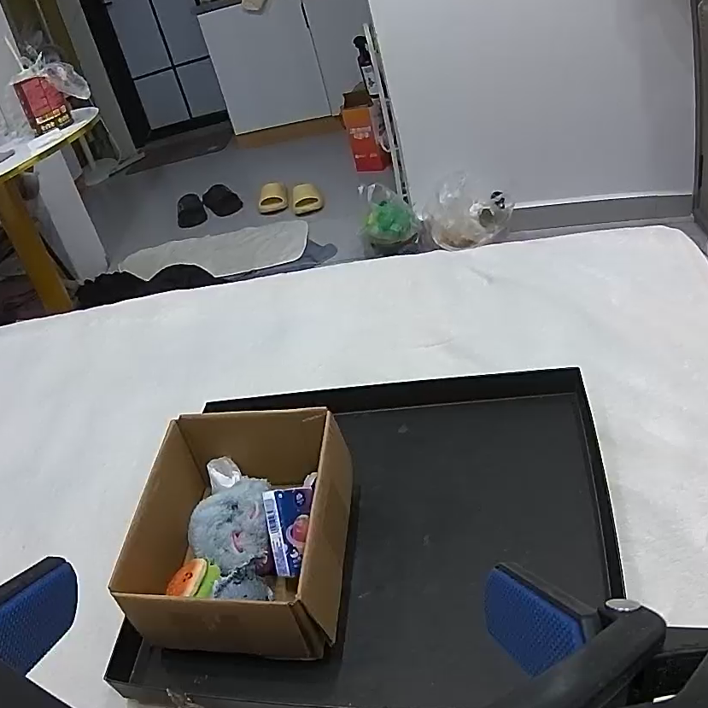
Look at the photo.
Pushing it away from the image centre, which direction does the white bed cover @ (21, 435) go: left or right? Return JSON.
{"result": "left"}
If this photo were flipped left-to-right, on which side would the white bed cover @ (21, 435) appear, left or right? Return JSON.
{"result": "right"}
